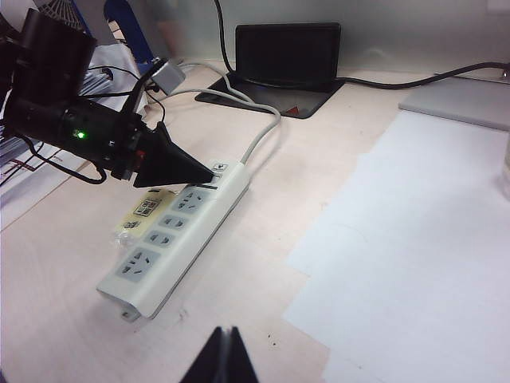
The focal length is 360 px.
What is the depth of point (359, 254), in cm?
32.7
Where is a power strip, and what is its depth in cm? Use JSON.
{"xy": [142, 281], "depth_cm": 32.8}
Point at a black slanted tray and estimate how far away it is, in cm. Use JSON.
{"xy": [292, 55], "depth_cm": 61.2}
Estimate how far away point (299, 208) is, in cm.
39.2
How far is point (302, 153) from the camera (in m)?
0.464
